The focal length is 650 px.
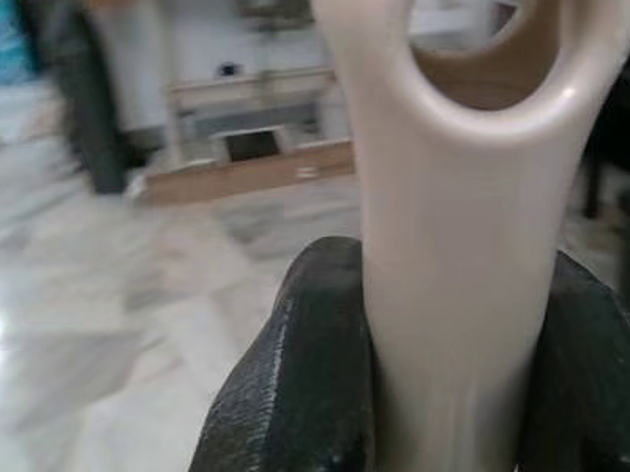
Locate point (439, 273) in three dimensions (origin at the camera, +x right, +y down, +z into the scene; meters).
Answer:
(0.012, 0.004, 0.062)

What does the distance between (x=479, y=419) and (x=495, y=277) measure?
0.067 ft

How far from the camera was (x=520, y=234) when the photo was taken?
0.061 m

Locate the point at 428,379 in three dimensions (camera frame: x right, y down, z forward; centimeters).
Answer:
(1.2, 1.6, 6.9)

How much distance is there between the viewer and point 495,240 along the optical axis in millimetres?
60

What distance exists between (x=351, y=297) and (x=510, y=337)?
18mm

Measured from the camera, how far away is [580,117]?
60 mm

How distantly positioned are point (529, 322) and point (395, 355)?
0.015 meters

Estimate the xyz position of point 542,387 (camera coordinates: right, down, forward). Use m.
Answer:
(0.026, 0.017, 0.072)

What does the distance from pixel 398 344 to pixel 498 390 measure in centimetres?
1.3

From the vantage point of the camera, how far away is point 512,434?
78 millimetres

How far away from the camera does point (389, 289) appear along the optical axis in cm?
6.7

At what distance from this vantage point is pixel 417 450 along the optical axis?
76 millimetres

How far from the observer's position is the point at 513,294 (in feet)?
0.211

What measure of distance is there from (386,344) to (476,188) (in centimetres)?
2.1

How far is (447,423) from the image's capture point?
0.239 ft

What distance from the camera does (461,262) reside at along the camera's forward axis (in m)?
0.061
